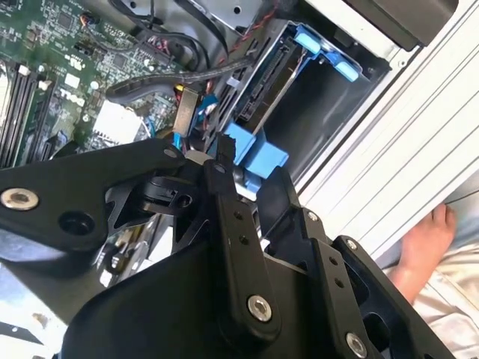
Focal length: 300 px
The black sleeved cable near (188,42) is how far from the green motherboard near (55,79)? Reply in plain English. It's about 151 millimetres.
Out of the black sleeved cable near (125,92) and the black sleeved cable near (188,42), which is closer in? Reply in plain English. The nearer one is the black sleeved cable near (125,92).
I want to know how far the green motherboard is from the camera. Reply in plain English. Estimated at 313 millimetres.
